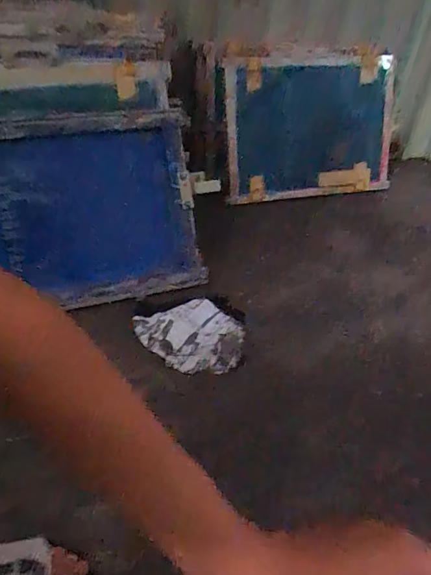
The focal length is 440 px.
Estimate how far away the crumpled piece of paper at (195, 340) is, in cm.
90.6
